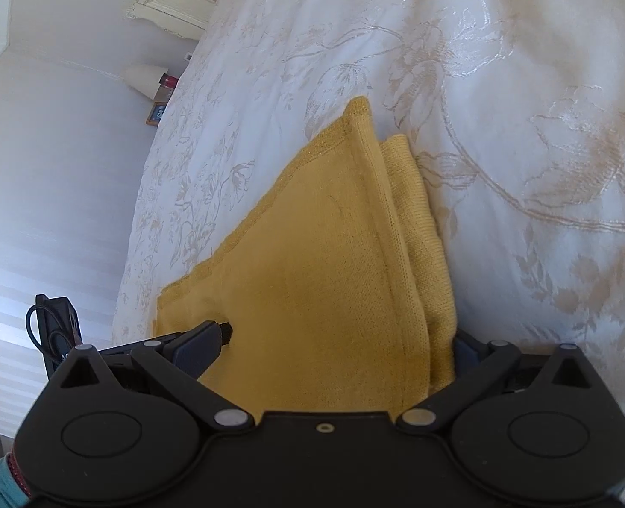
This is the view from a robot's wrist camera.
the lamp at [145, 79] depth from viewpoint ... 1.377 metres
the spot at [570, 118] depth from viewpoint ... 0.073 metres
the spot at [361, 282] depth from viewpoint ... 0.126 metres
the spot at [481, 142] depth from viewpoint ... 0.101 metres
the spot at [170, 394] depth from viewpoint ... 0.066 metres
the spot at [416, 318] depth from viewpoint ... 0.106 metres
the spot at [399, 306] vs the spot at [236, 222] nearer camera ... the spot at [399, 306]
